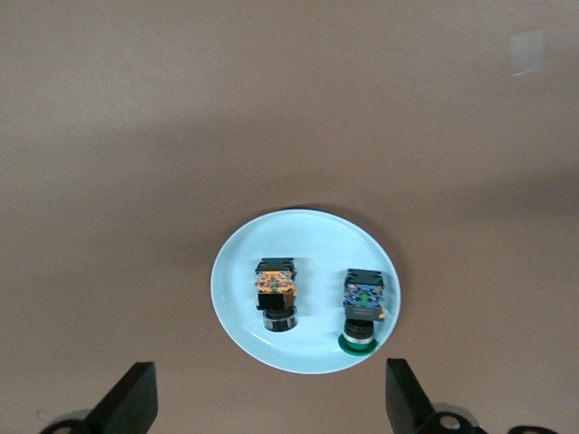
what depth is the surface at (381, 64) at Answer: The depth is 12 inches.
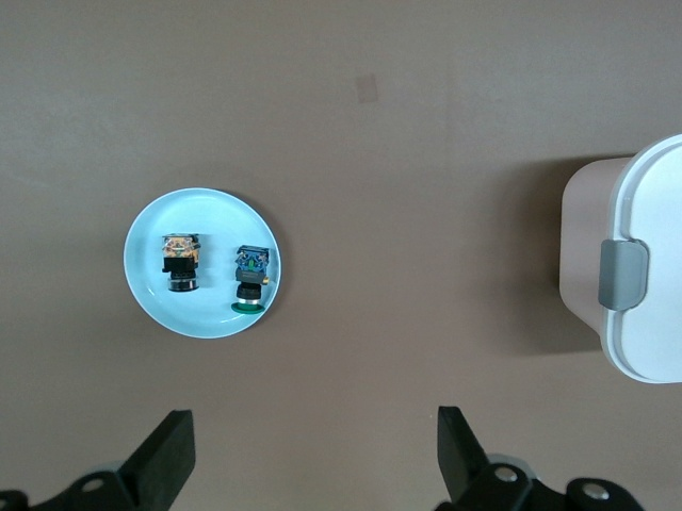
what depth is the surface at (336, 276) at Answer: The depth is 20 inches.
